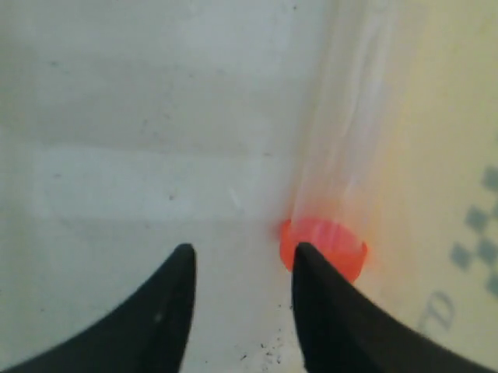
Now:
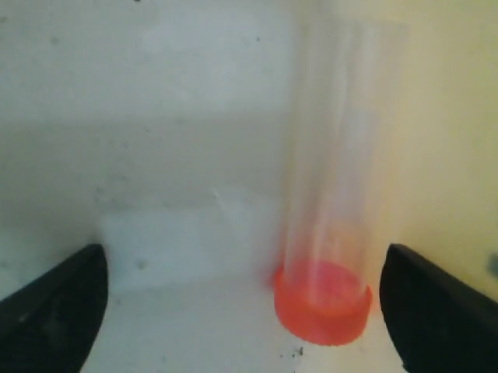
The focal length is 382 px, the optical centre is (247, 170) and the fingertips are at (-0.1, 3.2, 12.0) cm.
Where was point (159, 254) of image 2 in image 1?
[186, 190]
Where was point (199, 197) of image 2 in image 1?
[226, 146]
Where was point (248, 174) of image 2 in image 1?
[270, 131]
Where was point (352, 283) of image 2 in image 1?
[350, 236]
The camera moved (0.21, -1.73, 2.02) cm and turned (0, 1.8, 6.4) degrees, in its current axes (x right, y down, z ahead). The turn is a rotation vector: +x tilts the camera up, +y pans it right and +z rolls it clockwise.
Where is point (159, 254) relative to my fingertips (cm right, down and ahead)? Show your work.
Match in image 1: (186, 190)
Lens distortion: small
With the camera's turn undone = (186, 190) rotated by (0, -1.8, -6.4) degrees = (176, 197)
Disparity in y = 197 - 254 = -57 px
Pixels from centre = 197 - 170 = 27 px
Depth = (focal length * move down - pixels from centre * move ahead) / disparity = (382 * (-1.73) - 27 * 2.02) / (-57) = (-660.86 - 54.54) / (-57) = -715.4 / (-57) = 12.6 cm
Right of the camera = (x - centre x) * depth / focal length = (159 - 247) * 12.6 / 382 = -2.9 cm
Down from the camera = (y - centre y) * depth / focal length = (254 - 170) * 12.6 / 382 = 2.8 cm
Offset = (right, down, depth) - fingertips = (-2.9, 2.8, 12.6) - (-0.1, 3.2, 12.0) = (-2.8, -0.4, 0.6) cm
Would the fingertips close on that exact spot? maybe
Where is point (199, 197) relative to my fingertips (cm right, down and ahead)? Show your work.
Match in image 1: (226, 146)
Lens distortion: small
With the camera's turn undone = (226, 146) rotated by (0, -1.8, -6.4) degrees = (211, 149)
Disparity in y = 149 - 197 = -48 px
Pixels from centre = 149 - 170 = -21 px
Depth = (focal length * move down - pixels from centre * move ahead) / disparity = (382 * (-1.73) - (-21) * 2.02) / (-48) = (-660.86 - (-42.42)) / (-48) = -618.44 / (-48) = 12.9 cm
Right of the camera = (x - centre x) * depth / focal length = (199 - 247) * 12.9 / 382 = -1.6 cm
Down from the camera = (y - centre y) * depth / focal length = (197 - 170) * 12.9 / 382 = 0.9 cm
Offset = (right, down, depth) - fingertips = (-1.6, 0.9, 12.9) - (-0.1, 3.2, 12.0) = (-1.5, -2.3, 0.9) cm
Would the fingertips close on that exact spot? no
